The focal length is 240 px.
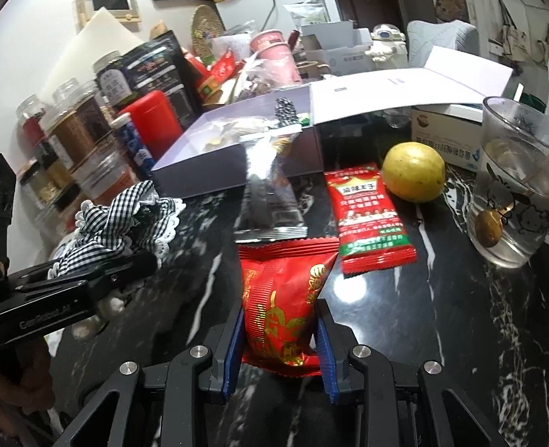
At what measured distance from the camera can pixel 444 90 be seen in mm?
208

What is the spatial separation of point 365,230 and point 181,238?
7.76 inches

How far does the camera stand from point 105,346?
179mm

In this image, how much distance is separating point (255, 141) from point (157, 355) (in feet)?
0.72

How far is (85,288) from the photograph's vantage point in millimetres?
93

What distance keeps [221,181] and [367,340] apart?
0.24 metres

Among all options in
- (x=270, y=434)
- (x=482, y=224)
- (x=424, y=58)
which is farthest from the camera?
(x=424, y=58)

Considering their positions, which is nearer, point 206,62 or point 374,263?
point 374,263

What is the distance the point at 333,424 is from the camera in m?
0.10

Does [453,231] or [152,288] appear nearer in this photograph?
[453,231]

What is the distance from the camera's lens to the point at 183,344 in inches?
6.46

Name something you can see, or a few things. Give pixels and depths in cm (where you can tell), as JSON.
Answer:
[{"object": "yellow fruit", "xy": [414, 172], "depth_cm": 16.7}, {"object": "red-and-green packet", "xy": [367, 217], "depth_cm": 19.0}, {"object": "red snack packet", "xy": [281, 303], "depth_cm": 9.4}, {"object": "silver packet", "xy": [270, 186], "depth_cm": 20.3}, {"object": "white box", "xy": [207, 166], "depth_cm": 28.4}, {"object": "glass mug", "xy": [528, 193]}]

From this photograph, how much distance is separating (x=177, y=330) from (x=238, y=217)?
132mm

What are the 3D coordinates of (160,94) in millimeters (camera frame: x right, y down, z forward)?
(-202, -231, 348)

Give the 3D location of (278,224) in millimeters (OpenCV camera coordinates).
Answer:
(3, 1, 212)

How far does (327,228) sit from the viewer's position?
0.21m

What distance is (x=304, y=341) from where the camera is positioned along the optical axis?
98mm

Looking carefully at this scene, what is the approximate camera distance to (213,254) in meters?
0.23
